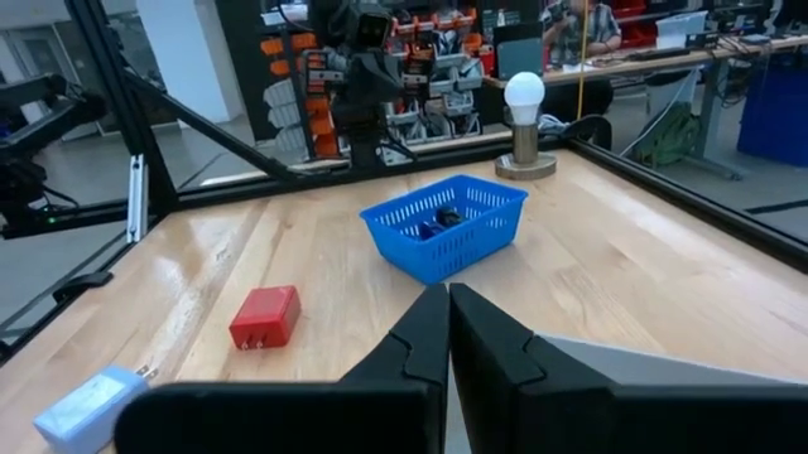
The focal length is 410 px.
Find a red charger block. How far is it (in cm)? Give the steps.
Position in the image: (261, 325)
Edges: (234, 320), (298, 315)
Span in the image = √((298 − 234)² + (320 − 315)²) = 64 px
Actual span ≈ 5.4 cm
Distance = focal length × actual span ÷ span in the image = 410 × 5.4 ÷ 64 = 34.6 cm
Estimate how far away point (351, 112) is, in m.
0.68
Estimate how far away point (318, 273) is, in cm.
45.3
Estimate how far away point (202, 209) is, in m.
0.71
